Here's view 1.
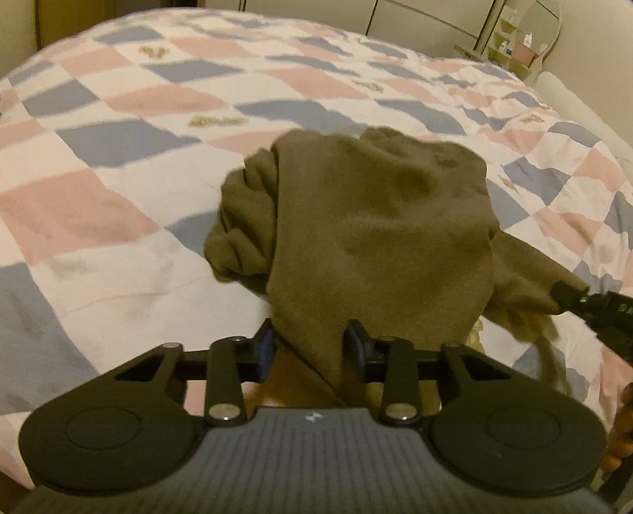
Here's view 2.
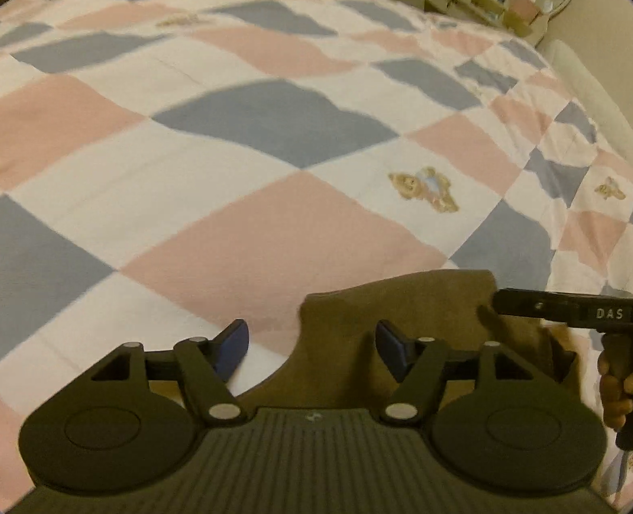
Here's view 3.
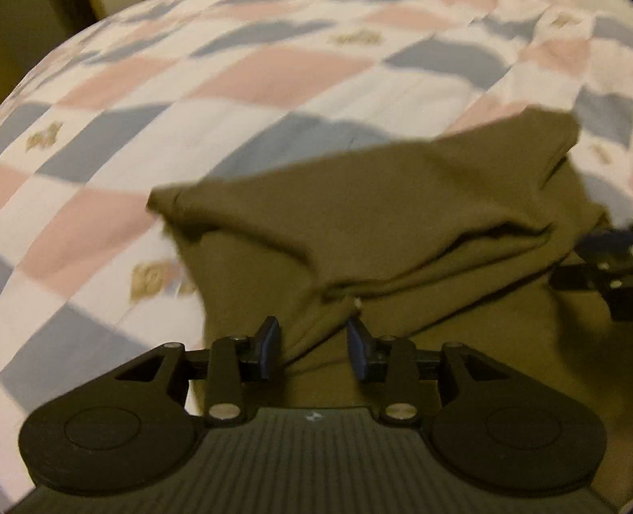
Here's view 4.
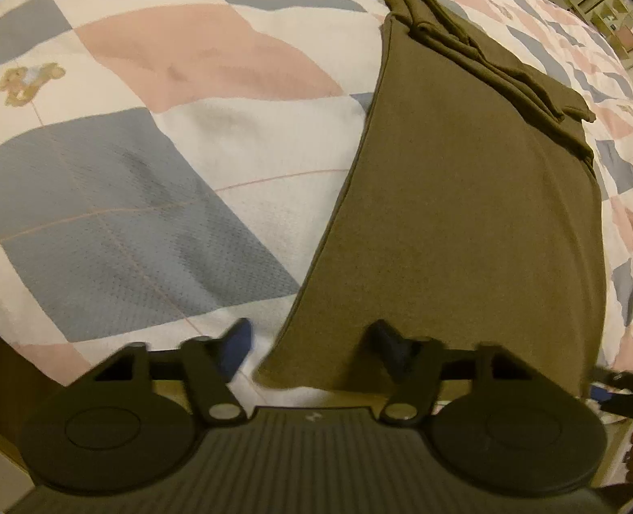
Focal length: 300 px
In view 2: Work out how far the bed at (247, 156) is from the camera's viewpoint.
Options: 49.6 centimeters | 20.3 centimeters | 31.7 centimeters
20.3 centimeters
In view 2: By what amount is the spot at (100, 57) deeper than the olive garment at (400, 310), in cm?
3.0 centimeters
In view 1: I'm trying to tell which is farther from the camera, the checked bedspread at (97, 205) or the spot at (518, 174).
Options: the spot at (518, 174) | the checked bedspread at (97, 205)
the spot at (518, 174)
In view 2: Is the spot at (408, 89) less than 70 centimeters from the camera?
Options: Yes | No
Yes
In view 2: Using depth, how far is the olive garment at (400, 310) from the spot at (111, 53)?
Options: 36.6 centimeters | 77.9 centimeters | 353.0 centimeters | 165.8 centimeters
36.6 centimeters
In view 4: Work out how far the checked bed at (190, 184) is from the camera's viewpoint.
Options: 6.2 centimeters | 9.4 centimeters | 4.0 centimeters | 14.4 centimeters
14.4 centimeters
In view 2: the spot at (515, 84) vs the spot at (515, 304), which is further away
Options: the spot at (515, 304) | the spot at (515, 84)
the spot at (515, 84)
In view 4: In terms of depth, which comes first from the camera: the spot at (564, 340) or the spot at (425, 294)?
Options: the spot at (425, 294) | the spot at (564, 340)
the spot at (425, 294)
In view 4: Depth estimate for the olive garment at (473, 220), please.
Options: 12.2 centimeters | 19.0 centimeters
19.0 centimeters
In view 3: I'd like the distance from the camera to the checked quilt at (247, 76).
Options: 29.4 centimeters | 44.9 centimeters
29.4 centimeters
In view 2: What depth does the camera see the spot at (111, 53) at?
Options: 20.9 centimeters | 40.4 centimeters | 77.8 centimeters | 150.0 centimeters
20.9 centimeters
